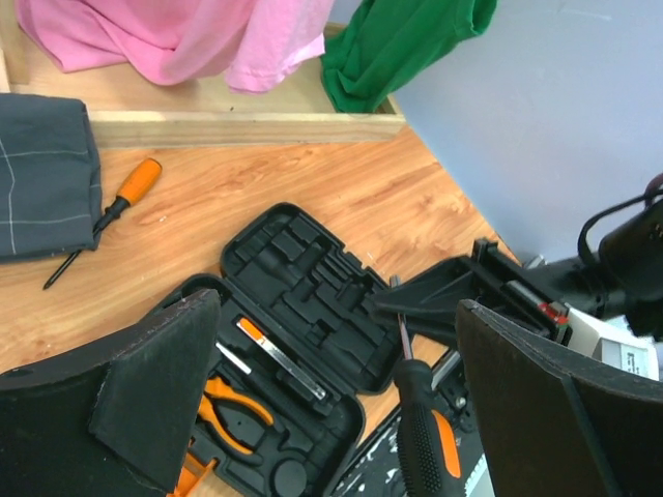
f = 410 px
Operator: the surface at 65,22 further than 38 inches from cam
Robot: No
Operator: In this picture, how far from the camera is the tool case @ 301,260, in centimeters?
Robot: About 52.9 centimeters.
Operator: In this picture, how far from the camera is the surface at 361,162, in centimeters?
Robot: About 68.9 centimeters.
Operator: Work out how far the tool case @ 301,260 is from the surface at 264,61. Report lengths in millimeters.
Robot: Close to 241 millimeters.
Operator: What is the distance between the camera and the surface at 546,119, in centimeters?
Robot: Approximately 69.0 centimeters.
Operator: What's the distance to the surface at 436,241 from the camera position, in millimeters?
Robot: It's 686 millimeters away.
